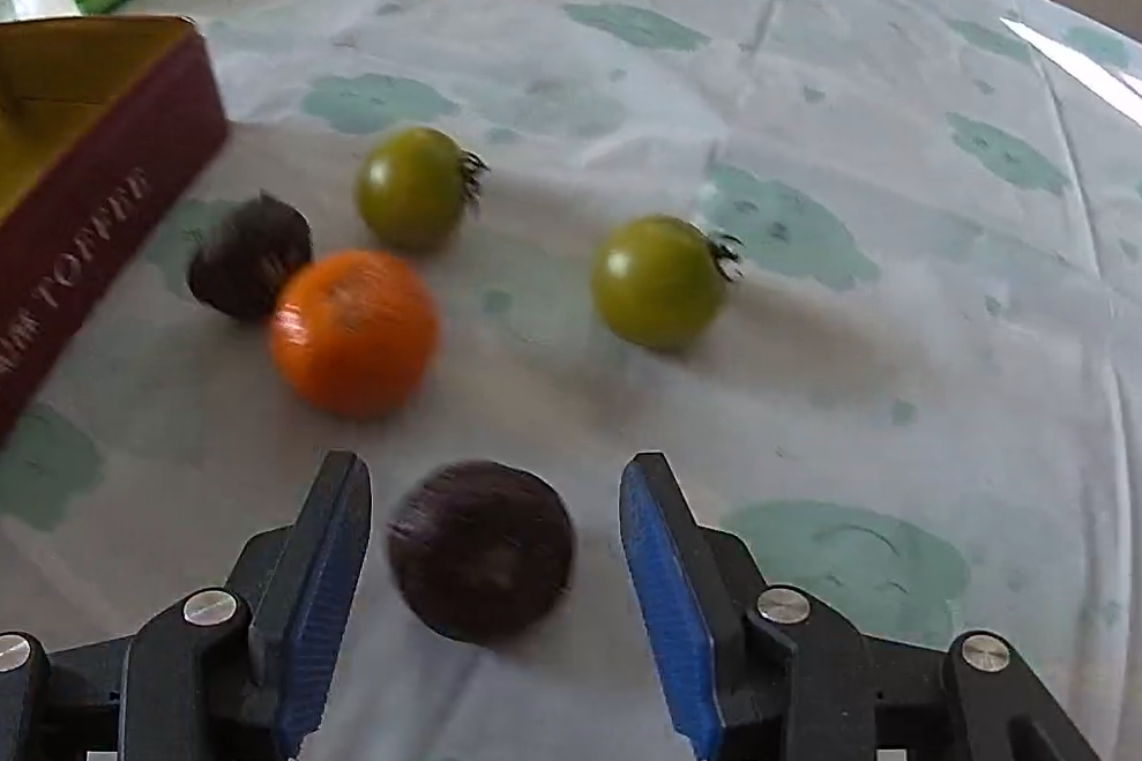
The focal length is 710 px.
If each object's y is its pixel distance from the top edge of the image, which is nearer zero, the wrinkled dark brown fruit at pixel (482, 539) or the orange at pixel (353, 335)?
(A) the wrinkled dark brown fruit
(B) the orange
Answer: (B)
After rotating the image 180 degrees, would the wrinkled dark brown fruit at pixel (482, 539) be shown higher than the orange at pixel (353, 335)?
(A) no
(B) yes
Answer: (B)
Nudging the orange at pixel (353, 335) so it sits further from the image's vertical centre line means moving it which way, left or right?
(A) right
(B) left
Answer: (B)
